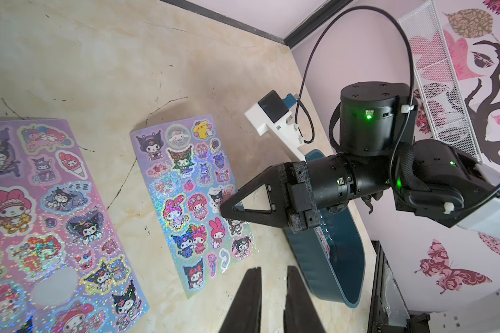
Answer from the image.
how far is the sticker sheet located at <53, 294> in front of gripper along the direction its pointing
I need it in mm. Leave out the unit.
27

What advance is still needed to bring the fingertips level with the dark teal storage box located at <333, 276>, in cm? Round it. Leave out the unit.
15

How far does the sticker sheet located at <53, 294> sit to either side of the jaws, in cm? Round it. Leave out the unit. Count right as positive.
-15

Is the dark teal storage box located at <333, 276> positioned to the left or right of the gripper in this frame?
right

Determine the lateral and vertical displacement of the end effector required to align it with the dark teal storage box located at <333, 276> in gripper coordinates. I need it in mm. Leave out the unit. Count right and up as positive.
[97, -203]

